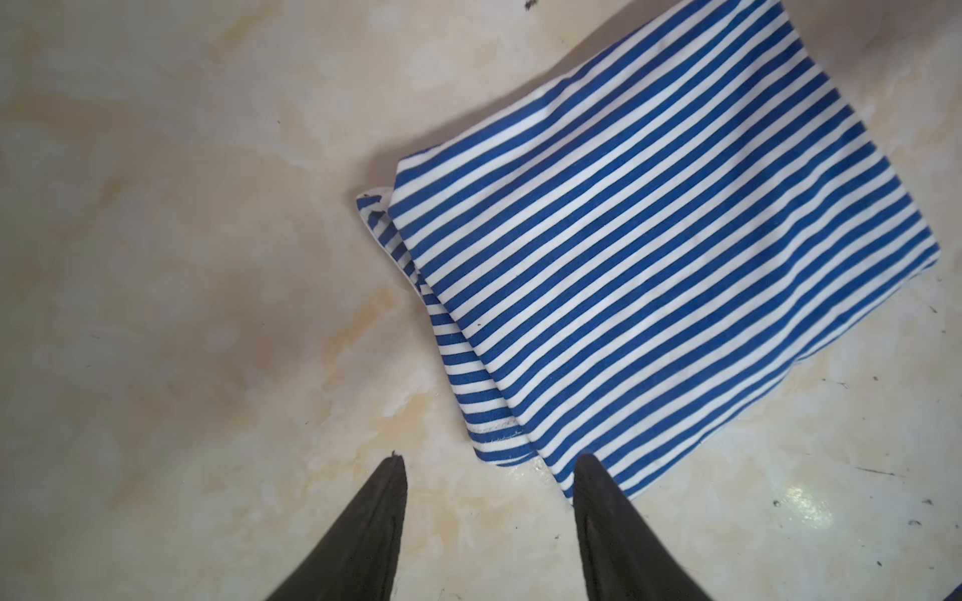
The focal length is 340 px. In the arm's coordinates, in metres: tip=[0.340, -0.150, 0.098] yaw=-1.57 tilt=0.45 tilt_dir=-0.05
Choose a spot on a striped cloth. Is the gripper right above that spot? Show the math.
Striped cloth: at (656, 230)
Where the gripper would land: (477, 391)
Gap right in the image ≈ 0.088 m
Gap up in the image ≈ 0.076 m
Image right, in the arm's axes = (cos(yaw), sin(yaw)) = (cos(-1.57), sin(-1.57)) = (0.001, -1.000)
Image up, in the arm's axes = (-sin(yaw), cos(yaw)) = (1.000, 0.001)
Move = gap right × image right + gap up × image up = 0.088 × (0.001, -1.000) + 0.076 × (1.000, 0.001) = (0.076, -0.088) m
Target = tip + move = (0.340, -0.150) + (0.076, -0.088) = (0.416, -0.238) m
Length of the move = √(0.076² + (-0.088)²) = 0.116 m
Lined up (within 0.02 m)? 0.116 ≥ 0.02, so no
